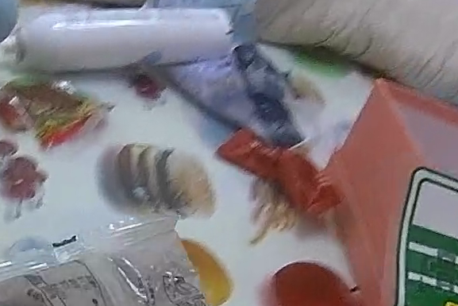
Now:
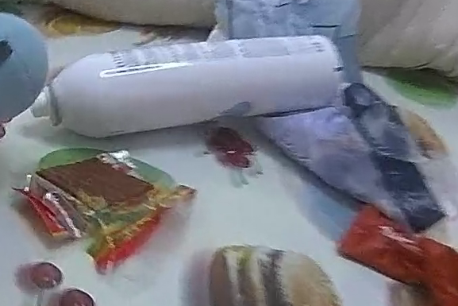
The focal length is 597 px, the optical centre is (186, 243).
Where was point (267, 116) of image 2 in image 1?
[174, 65]
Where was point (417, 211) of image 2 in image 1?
[281, 135]
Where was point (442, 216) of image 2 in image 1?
[301, 139]
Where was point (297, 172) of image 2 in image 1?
[193, 105]
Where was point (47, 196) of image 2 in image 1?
[10, 101]
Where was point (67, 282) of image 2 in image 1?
[19, 152]
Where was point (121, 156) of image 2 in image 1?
[63, 84]
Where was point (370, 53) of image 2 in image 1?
[274, 32]
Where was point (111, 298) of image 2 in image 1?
[48, 163]
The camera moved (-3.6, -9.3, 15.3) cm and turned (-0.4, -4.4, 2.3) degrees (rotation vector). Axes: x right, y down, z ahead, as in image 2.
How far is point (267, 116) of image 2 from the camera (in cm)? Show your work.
In image 1: (174, 65)
Lens distortion: too large to triangulate
Depth ≈ 44.6 cm
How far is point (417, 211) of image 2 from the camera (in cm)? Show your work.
In image 1: (281, 135)
Lens distortion: too large to triangulate
Depth ≈ 41.7 cm
